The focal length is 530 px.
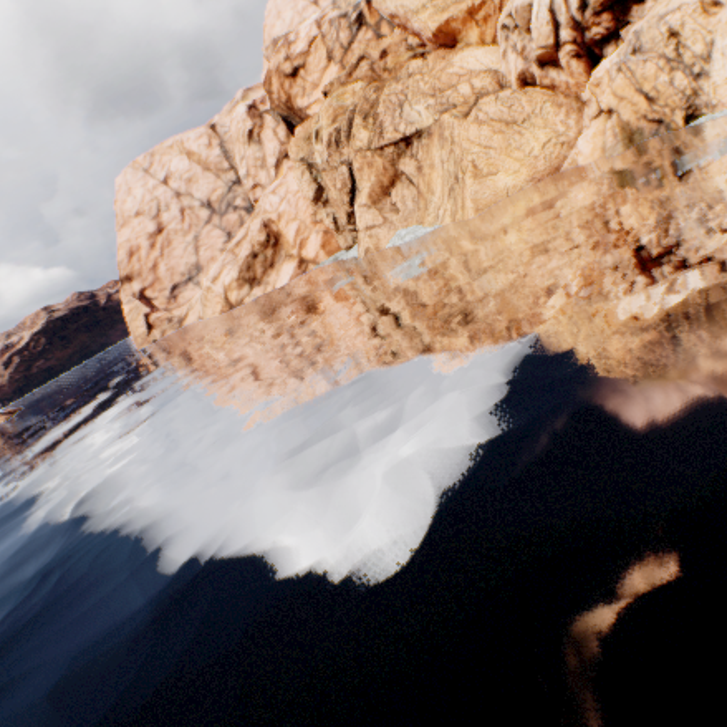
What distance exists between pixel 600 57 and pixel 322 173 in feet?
87.7

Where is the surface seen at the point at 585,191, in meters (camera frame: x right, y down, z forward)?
(12.28, -9.52, 28.97)

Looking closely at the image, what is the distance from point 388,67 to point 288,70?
16688 millimetres

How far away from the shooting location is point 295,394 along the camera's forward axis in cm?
2198

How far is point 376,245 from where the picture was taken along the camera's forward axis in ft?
160

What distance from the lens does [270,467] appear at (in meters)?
16.5

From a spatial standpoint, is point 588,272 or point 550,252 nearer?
point 588,272

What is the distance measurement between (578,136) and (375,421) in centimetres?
3399

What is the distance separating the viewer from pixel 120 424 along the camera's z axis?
3525 centimetres

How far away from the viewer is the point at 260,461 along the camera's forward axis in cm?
1737

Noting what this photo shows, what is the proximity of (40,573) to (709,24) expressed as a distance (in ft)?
135

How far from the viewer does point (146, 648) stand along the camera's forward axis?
1132cm

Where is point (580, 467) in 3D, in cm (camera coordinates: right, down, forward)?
(393, 189, 956)

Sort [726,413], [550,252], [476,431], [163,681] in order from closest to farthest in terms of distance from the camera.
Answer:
[726,413] → [163,681] → [476,431] → [550,252]

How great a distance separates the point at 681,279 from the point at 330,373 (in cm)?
1311

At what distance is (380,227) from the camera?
49.4 m

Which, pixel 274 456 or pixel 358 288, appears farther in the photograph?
pixel 358 288

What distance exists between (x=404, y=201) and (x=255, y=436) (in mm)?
34649

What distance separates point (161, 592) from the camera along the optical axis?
1308 cm

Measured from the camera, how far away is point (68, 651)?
12.8m

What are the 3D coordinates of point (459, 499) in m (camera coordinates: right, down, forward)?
(1.90, 2.69, 10.49)

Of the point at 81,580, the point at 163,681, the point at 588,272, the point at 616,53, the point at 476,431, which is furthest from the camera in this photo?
the point at 616,53

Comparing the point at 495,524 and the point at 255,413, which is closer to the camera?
the point at 495,524
